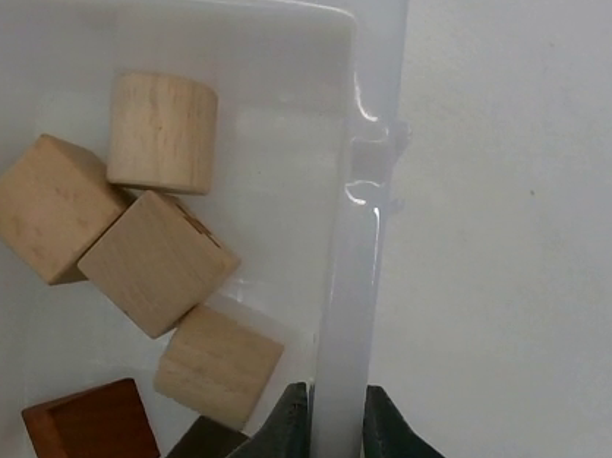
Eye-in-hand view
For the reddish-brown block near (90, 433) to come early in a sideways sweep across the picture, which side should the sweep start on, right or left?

Left.

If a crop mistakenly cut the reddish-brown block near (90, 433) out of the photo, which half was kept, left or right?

Right.

